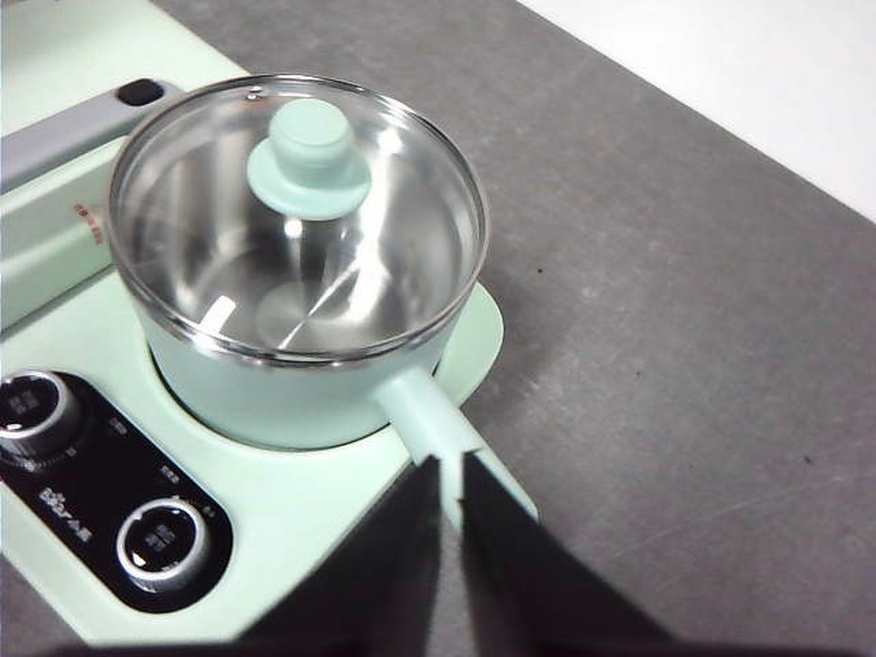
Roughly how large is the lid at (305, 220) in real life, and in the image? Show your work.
Actual size ≈ 15.4 cm
Opposite edges: (108, 220), (486, 220)
Apparent size = 486 - 108 = 378 px
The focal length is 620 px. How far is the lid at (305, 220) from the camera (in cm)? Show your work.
Depth = focal length * actual size / apparent size = 620 * 15.4 / 378 = 25.3 cm
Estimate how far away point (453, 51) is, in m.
0.598
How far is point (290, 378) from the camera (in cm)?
23.4
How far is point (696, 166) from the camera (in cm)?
58.1
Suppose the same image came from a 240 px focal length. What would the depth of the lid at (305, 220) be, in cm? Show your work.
Depth = focal length * actual size / apparent size = 240 * 15.4 / 378 = 9.8 cm
